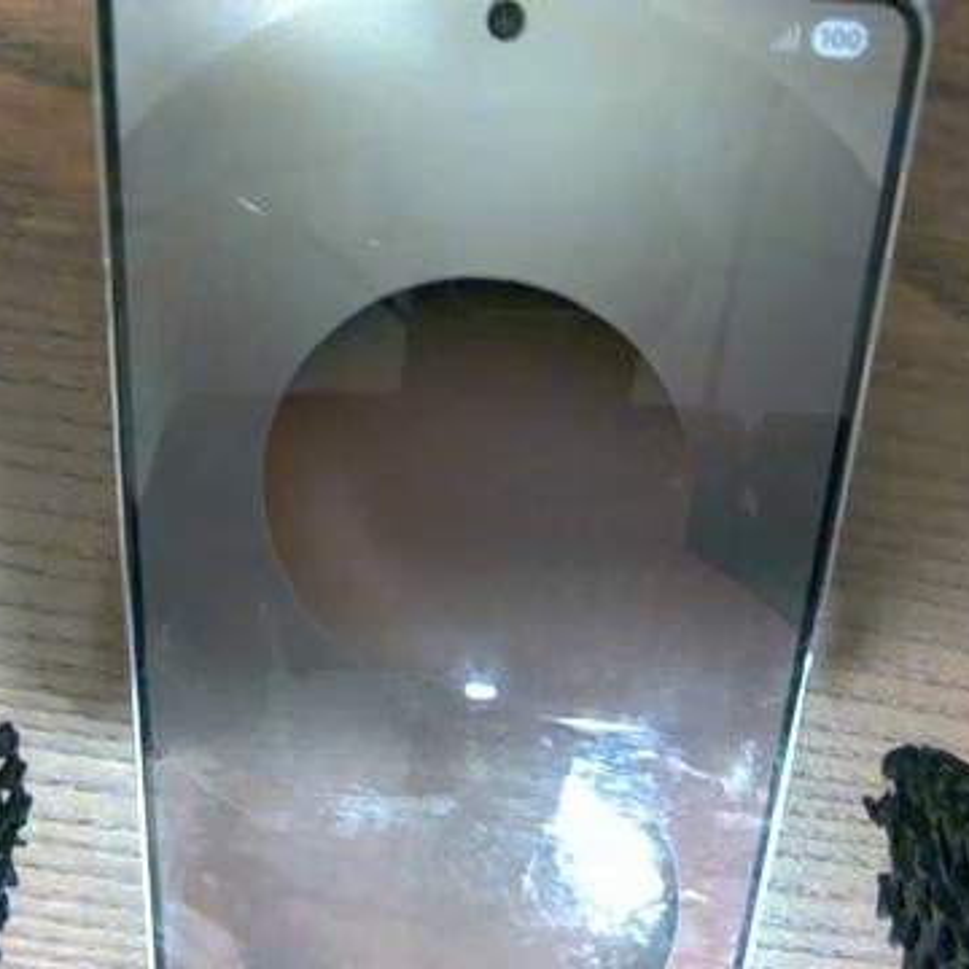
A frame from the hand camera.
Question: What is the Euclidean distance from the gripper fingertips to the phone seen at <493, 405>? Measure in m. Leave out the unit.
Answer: 0.042

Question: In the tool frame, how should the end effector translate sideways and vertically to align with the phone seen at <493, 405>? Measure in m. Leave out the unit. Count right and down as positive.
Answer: (0.003, -0.039)

